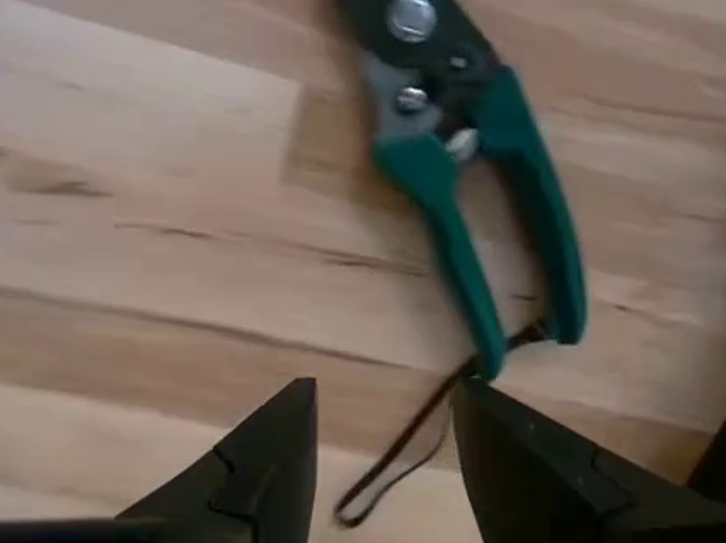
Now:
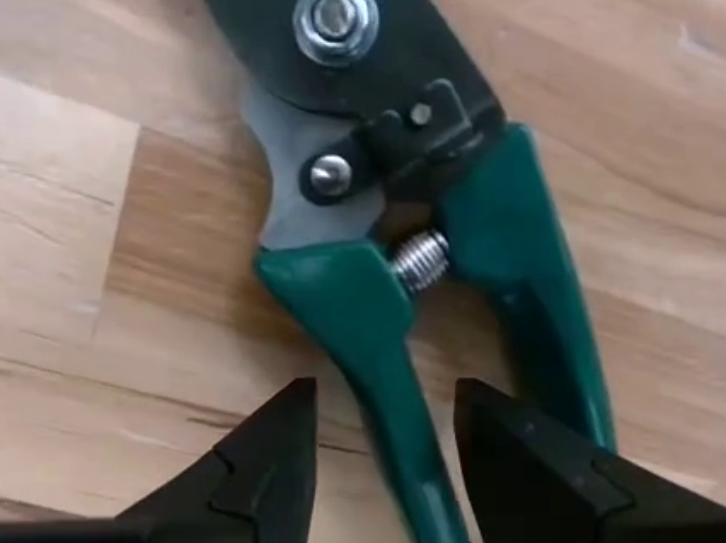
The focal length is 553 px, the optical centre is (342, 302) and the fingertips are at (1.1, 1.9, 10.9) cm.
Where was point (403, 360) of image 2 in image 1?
[455, 200]
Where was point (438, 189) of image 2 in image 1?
[468, 103]
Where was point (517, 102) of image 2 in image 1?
[506, 54]
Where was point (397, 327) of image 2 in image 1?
[453, 178]
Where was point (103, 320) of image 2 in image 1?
[280, 202]
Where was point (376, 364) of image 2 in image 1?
[442, 200]
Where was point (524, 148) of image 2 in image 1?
[512, 76]
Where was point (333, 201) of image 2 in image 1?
[410, 113]
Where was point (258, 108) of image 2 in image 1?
[368, 66]
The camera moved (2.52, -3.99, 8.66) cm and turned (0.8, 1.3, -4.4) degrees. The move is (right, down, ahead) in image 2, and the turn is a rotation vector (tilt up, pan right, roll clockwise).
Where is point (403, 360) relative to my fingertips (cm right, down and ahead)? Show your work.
Same point in image 1: (455, 200)
Lens distortion: small
Without the rotation = (455, 200) rotated by (-0.8, -1.3, 4.4) degrees = (449, 217)
Disparity in y = 217 − 360 = -143 px
Pixels from centre = 217 − 302 = -85 px
Depth = (focal length × move down − pixels from centre × move ahead) ÷ disparity = (553 × (-3.99) − (-85) × 8.66) ÷ (-143) = (-2206.47 − (-736.1)) ÷ (-143) = -1470.37 ÷ (-143) = 10.3 cm
Right of the camera = (x − centre x) × depth ÷ focal length = (403 − 342) × 10.3 ÷ 553 = 1.1 cm
Down from the camera = (y − centre y) × depth ÷ focal length = (360 − 302) × 10.3 ÷ 553 = 1.1 cm
Offset = (right, down, depth) − fingertips = (1.1, 1.1, 10.3) − (1.1, 1.9, 10.9) = (0.0, -0.8, -0.6) cm
Is that point where the fingertips would close? yes
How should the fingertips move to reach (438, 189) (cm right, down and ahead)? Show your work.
Same point in image 1: (468, 103)
Lens distortion: small
Without the rotation = (468, 103) rotated by (-0.8, -1.3, 4.4) degrees = (469, 122)
Disparity in y = 122 − 189 = -67 px
Pixels from centre = 122 − 302 = -180 px
Depth = (focal length × move down − pixels from centre × move ahead) ÷ disparity = (553 × (-3.99) − (-180) × 8.66) ÷ (-67) = (-2206.47 − (-1558.8)) ÷ (-67) = -647.67 ÷ (-67) = 9.7 cm
Right of the camera = (x − centre x) × depth ÷ focal length = (438 − 342) × 9.7 ÷ 553 = 1.7 cm
Down from the camera = (y − centre y) × depth ÷ focal length = (189 − 302) × 9.7 ÷ 553 = -2.0 cm
Offset = (right, down, depth) − fingertips = (1.7, -2.0, 9.7) − (1.1, 1.9, 10.9) = (0.6, -3.9, -1.2) cm
Is that point where the fingertips would close? no
